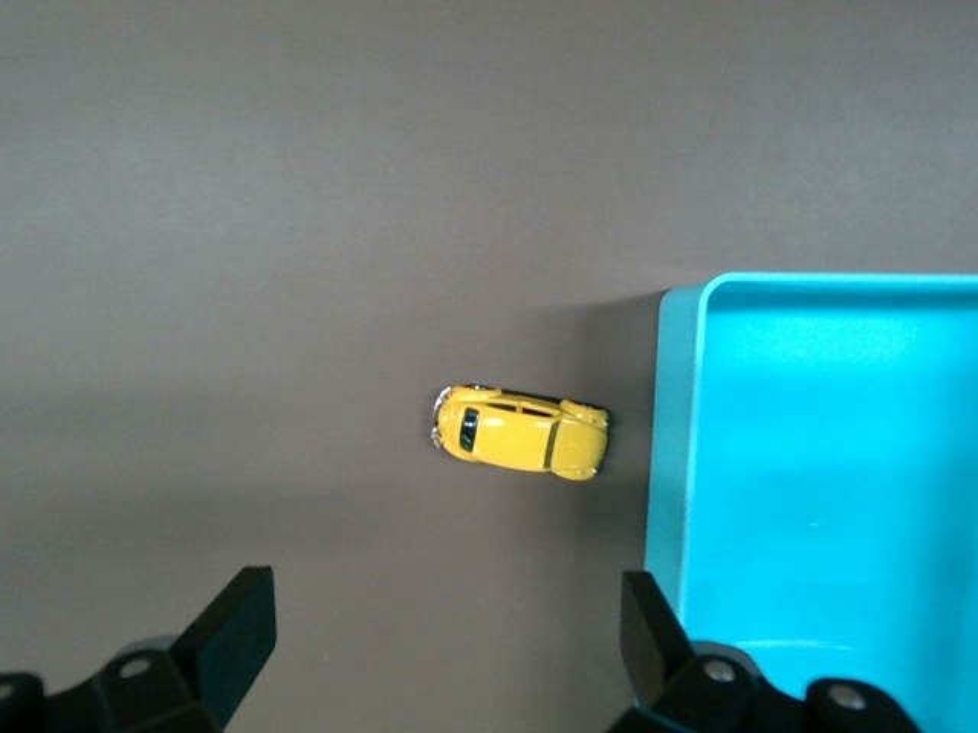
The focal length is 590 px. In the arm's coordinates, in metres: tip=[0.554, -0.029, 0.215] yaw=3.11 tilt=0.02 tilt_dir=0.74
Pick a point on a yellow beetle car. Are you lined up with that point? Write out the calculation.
Yellow beetle car: pixel (521, 431)
Going straight down, the gripper lands at: (475, 428)
Gap right in the picture ≈ 0.027 m
Gap up in the picture ≈ -0.001 m
Picture right, in the arm's axes = (cos(yaw), sin(yaw)) = (cos(3.11), sin(3.11)) = (-1.000, 0.032)
Picture up, in the arm's axes = (-sin(yaw), cos(yaw)) = (-0.032, -1.000)
Move = gap right * picture right + gap up * picture up = 0.027 * (-1.000, 0.032) + (-0.001) * (-0.032, -1.000) = (-0.027, 0.002) m
Goal = tip + move = (0.554, -0.029) + (-0.027, 0.002) = (0.527, -0.027) m
Length of the move = sqrt((-0.027)^2 + 0.002^2) = 0.027 m
Lined up (within 0.02 m)? 0.027 >= 0.02, so no
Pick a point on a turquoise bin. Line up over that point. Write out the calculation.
Turquoise bin: pixel (813, 545)
Going straight down, the gripper lands at: (475, 428)
Gap right in the picture ≈ 0.225 m
Gap up in the picture ≈ -0.090 m
Picture right, in the arm's axes = (cos(yaw), sin(yaw)) = (cos(3.11), sin(3.11)) = (-1.000, 0.032)
Picture up, in the arm's axes = (-sin(yaw), cos(yaw)) = (-0.032, -1.000)
Move = gap right * picture right + gap up * picture up = 0.225 * (-1.000, 0.032) + (-0.090) * (-0.032, -1.000) = (-0.222, 0.097) m
Goal = tip + move = (0.554, -0.029) + (-0.222, 0.097) = (0.332, 0.068) m
Length of the move = sqrt((-0.222)^2 + 0.097^2) = 0.242 m
Lined up already (within 0.02 m)? 0.242 >= 0.02, so no
